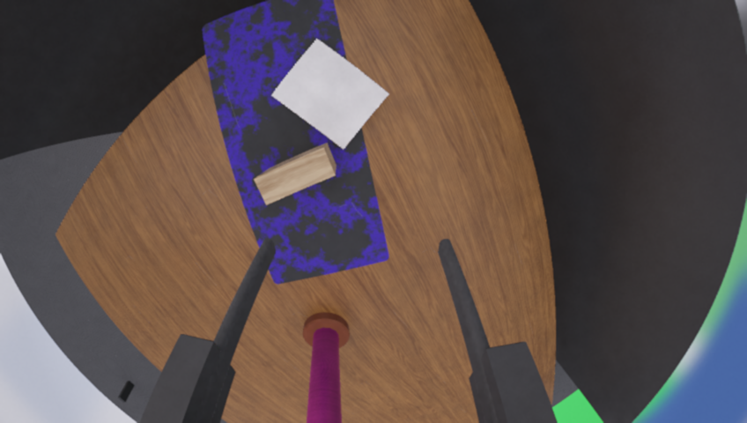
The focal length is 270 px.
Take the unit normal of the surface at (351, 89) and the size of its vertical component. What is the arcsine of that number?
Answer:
90°.
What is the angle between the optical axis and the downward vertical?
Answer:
20°.
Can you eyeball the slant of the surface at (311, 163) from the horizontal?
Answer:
0°.
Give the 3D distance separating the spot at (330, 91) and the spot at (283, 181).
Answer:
13.4cm.
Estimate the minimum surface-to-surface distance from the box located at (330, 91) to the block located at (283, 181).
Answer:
0.9cm.
